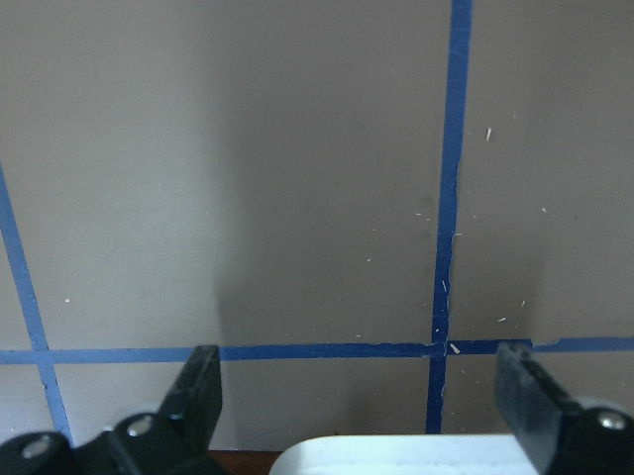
Q1. Say whether the handle located at column 396, row 458 is less than 70 mm from the pincer tips.
A1. yep

